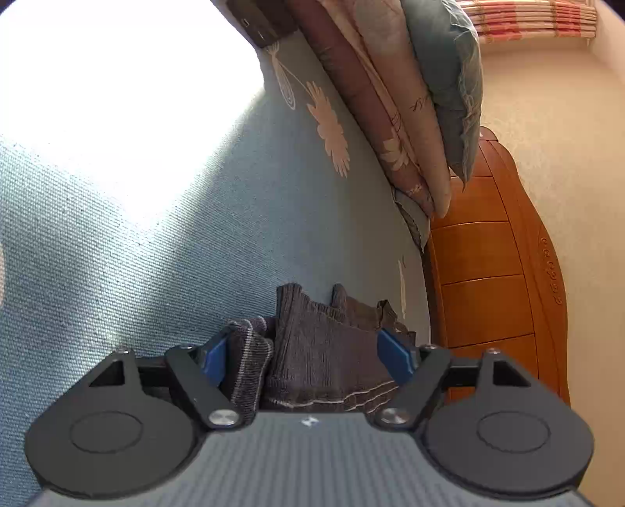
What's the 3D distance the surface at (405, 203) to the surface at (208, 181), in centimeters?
83.1

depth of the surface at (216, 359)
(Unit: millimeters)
106

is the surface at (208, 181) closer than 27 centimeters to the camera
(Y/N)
Y

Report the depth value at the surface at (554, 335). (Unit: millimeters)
863

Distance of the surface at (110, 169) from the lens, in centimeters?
9.7

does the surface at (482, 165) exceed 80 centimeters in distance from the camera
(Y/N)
Y

